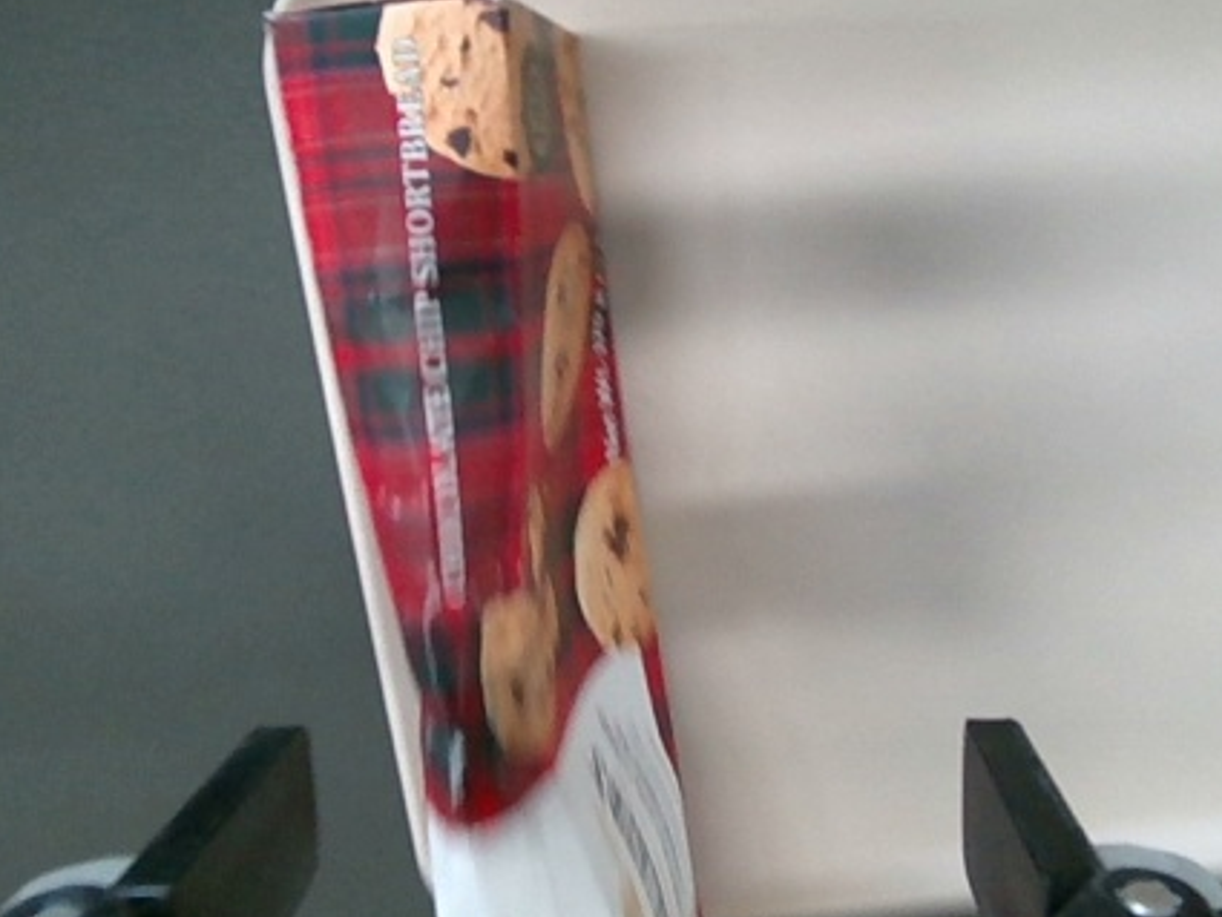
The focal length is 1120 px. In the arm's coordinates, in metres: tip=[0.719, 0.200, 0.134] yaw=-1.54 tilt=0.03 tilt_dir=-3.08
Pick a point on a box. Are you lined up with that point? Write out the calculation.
Box: at (507, 501)
Where the gripper would land: (662, 476)
Error right in the image: about -0.024 m
Error up in the image: about 0.022 m, after correcting for the viewing angle (in raw pixels, the point is below the landing spot)
Image right, in the arm's axes = (cos(yaw), sin(yaw)) = (cos(-1.54), sin(-1.54)) = (0.031, -1.000)
Image up, in the arm's axes = (-sin(yaw), cos(yaw)) = (1.000, 0.031)
Move = error right * image right + error up * image up = -0.024 * (0.031, -1.000) + 0.022 * (1.000, 0.031) = (0.021, 0.025) m
Goal = tip + move = (0.719, 0.200) + (0.021, 0.025) = (0.740, 0.225) m
Length of the move = sqrt(0.021^2 + 0.025^2) = 0.033 m
Lined up (within 0.02 m)? 0.033 >= 0.02, so no
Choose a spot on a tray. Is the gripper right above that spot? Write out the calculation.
Tray: at (1137, 415)
Where the gripper would land: (662, 476)
Error right in the image: about 0.122 m
Error up in the image: about 0.014 m
Image right, in the arm's axes = (cos(yaw), sin(yaw)) = (cos(-1.54), sin(-1.54)) = (0.031, -1.000)
Image up, in the arm's axes = (-sin(yaw), cos(yaw)) = (1.000, 0.031)
Move = error right * image right + error up * image up = 0.122 * (0.031, -1.000) + 0.014 * (1.000, 0.031) = (0.018, -0.122) m
Goal = tip + move = (0.719, 0.200) + (0.018, -0.122) = (0.737, 0.078) m
Length of the move = sqrt(0.018^2 + (-0.122)^2) = 0.123 m
Lined up (within 0.02 m)? 0.123 >= 0.02, so no
